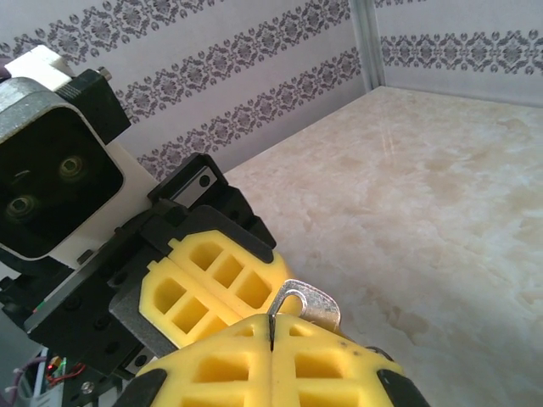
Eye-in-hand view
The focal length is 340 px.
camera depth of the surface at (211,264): 5 in
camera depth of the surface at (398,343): 12 in
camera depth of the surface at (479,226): 15 in
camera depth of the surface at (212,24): 26 in
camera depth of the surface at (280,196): 23 in
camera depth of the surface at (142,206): 6 in
